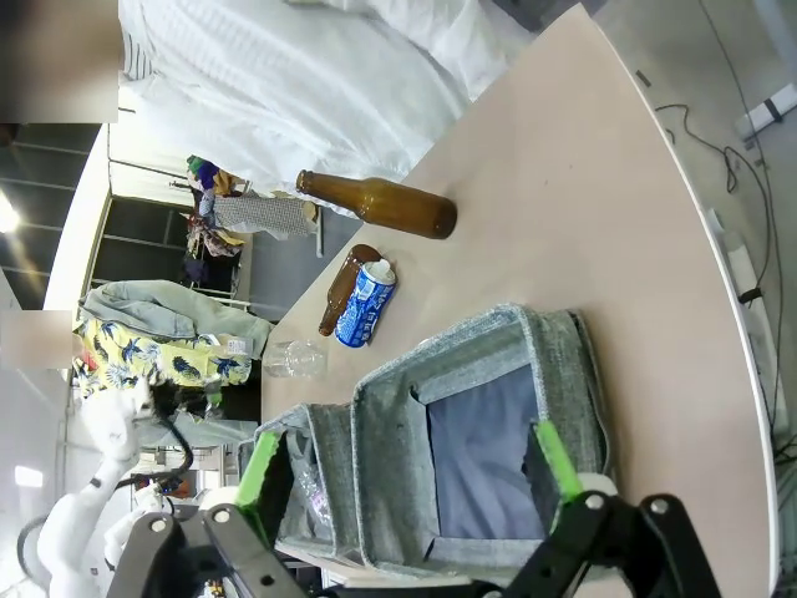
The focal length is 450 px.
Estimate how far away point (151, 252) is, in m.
5.24
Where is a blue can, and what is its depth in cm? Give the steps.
Pixel: (375, 285)
Opposite edges: (349, 345), (385, 260)
Apparent size = √((385 − 349)² + (345 − 260)²) = 92 px
Physical size ≈ 13.8 cm
Depth = focal length × physical size / apparent size = 450 × 13.8 / 92 = 67.5 cm
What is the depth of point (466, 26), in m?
0.48
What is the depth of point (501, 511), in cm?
39.5
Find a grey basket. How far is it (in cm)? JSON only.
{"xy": [554, 354], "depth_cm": 30.1}
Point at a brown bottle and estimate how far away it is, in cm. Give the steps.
Pixel: (389, 204)
Opposite edges: (371, 222), (381, 179)
Apparent size = √((381 − 371)² + (222 − 179)²) = 44 px
Physical size ≈ 5.0 cm
Depth = focal length × physical size / apparent size = 450 × 5.0 / 44 = 51.1 cm
